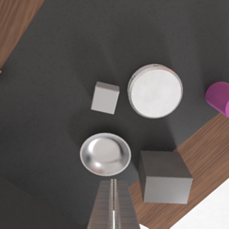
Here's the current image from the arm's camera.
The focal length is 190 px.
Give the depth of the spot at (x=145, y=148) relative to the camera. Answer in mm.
approx. 374 millimeters
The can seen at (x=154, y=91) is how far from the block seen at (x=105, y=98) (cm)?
approx. 7.8 centimeters
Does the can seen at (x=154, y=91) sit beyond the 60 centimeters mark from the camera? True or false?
false
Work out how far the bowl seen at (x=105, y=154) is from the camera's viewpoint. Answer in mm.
approx. 375 millimeters
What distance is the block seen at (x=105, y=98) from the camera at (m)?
approx. 0.297 meters
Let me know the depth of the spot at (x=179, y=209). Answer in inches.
approx. 17.2 inches
